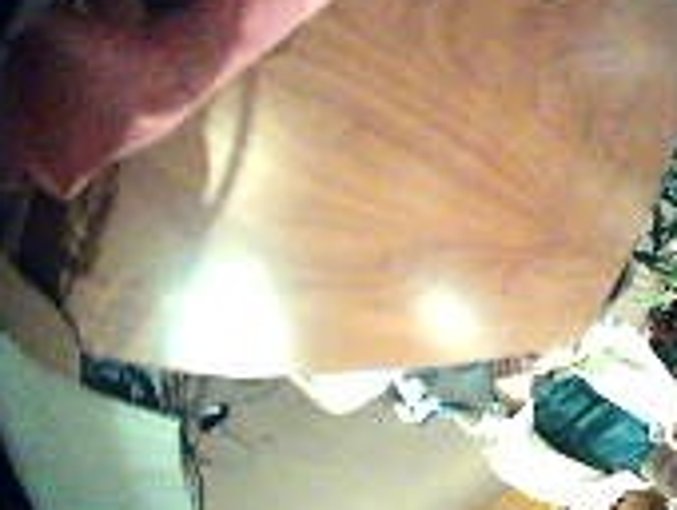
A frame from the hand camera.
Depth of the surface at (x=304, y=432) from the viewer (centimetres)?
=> 126.5 centimetres or so.
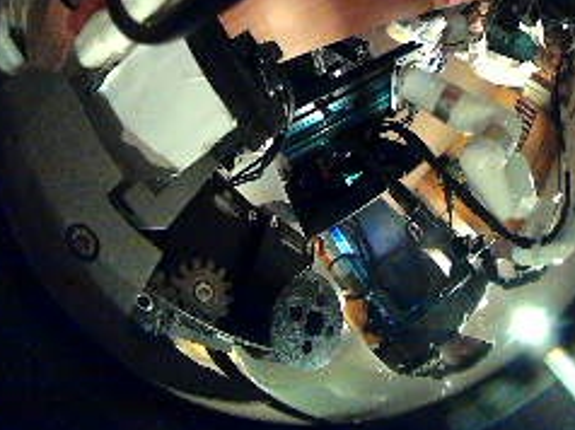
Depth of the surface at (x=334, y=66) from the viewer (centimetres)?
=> 55.5 centimetres or so.
